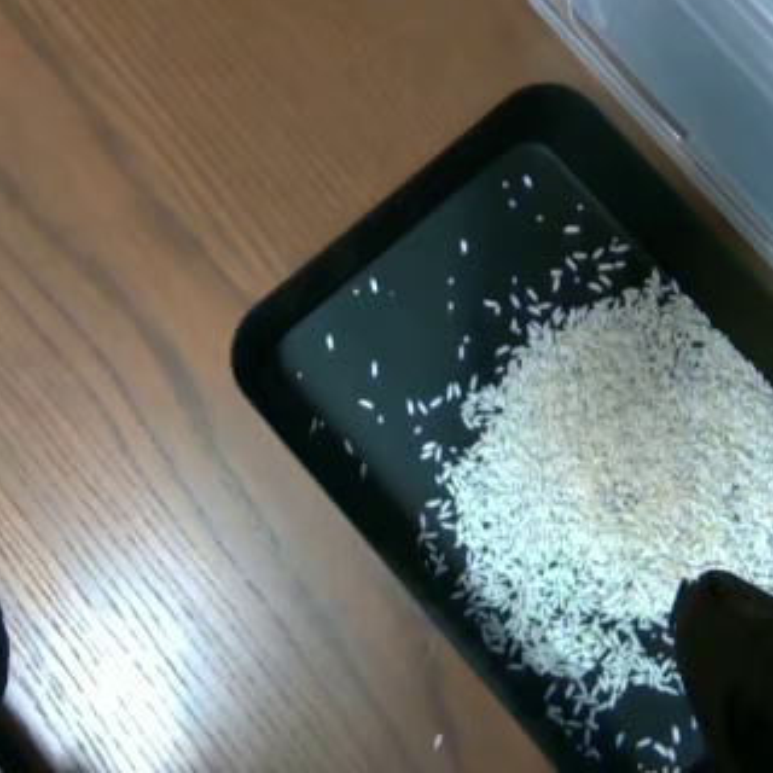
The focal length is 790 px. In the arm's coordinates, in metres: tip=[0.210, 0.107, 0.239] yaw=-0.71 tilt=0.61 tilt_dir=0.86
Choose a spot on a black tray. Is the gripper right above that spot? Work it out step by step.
Black tray: at (547, 158)
Going straight down, the gripper lands at: (330, 504)
Error right in the picture ≈ 0.097 m
Error up in the picture ≈ 0.156 m
Picture right, in the arm's axes = (cos(yaw), sin(yaw)) = (cos(-0.71), sin(-0.71)) = (0.758, -0.652)
Picture up, in the arm's axes = (-sin(yaw), cos(yaw)) = (0.652, 0.758)
Move = error right × picture right + error up × picture up = 0.097 × (0.758, -0.652) + 0.156 × (0.652, 0.758) = (0.175, 0.055) m
Goal = tip + move = (0.210, 0.107) + (0.175, 0.055) = (0.385, 0.162) m
Length of the move = √(0.175² + 0.055²) = 0.183 m
Lined up (within 0.02 m)? 0.183 ≥ 0.02, so no
